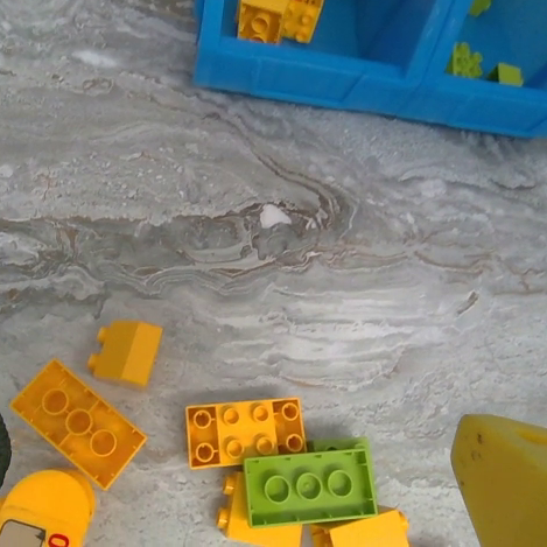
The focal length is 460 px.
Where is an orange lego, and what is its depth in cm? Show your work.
Position in the image: (67, 413)
Opposite edges: (31, 382), (126, 464)
Apparent span = sqrt((126 - 31)^2 + (464 - 382)^2) = 125 px
Actual span ≈ 6.3 cm
Distance from the camera = focal length * actual span / apparent span = 460 * 6.3 / 125 = 23.2 cm
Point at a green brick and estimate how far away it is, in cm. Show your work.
Position in the image: (313, 488)
Opposite edges: (247, 494), (372, 481)
Apparent span = sqrt((372 - 247)^2 + (494 - 481)^2) = 126 px
Actual span ≈ 6.4 cm
Distance from the camera = focal length * actual span / apparent span = 460 * 6.4 / 126 = 23.4 cm
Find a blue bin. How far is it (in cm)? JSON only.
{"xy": [538, 39], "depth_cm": 39.1}
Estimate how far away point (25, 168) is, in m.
0.299
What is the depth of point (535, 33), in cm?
39.4
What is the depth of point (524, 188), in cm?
36.5
